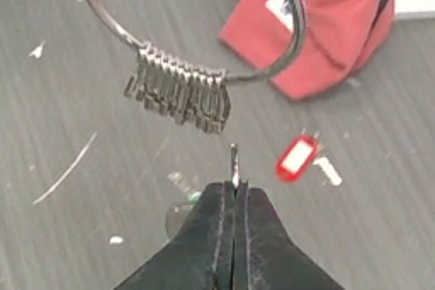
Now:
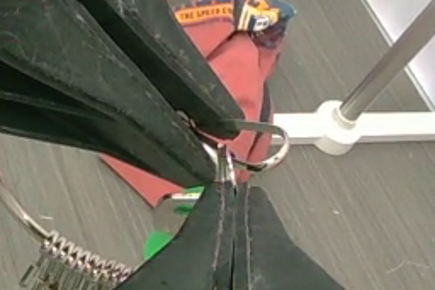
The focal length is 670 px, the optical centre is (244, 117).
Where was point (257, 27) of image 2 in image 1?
out of view
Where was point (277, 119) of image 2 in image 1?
out of view
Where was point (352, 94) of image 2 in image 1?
out of view
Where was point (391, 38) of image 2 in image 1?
out of view
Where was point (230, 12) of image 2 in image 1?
out of view
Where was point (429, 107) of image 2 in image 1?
out of view
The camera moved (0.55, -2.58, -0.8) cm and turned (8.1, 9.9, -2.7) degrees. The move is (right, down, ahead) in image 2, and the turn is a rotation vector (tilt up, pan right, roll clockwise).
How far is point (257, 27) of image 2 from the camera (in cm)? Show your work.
Match in image 1: out of view, so can't triangulate
Estimated depth ≈ 66.9 cm
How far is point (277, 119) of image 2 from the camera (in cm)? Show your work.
Match in image 1: out of view, so can't triangulate
Estimated depth ≈ 72.5 cm
